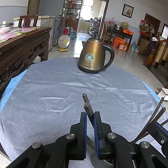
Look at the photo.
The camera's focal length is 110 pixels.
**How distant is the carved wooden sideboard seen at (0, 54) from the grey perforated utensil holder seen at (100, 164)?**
516 mm

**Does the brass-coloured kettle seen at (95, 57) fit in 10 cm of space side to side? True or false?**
false

